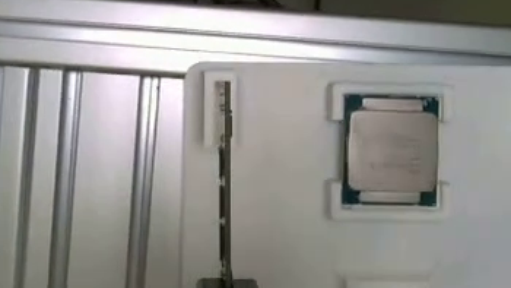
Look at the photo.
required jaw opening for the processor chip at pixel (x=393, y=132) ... 1.7 inches
